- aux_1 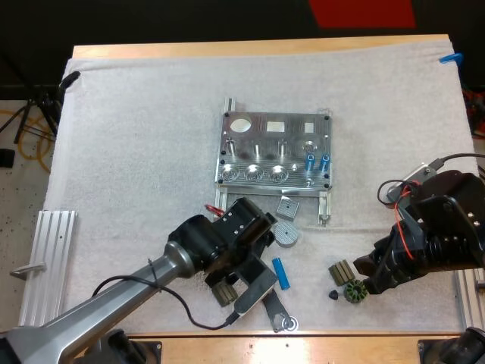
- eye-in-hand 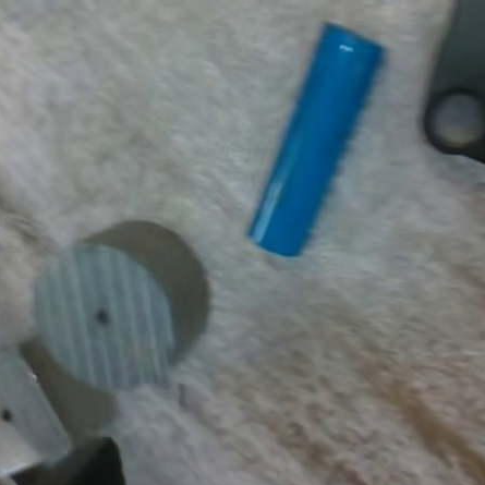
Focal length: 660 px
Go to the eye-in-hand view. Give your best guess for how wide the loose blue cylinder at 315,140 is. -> 1.8 cm.
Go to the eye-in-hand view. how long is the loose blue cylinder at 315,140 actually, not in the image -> 6.5 cm.
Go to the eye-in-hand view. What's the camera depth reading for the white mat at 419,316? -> 20.4 cm.
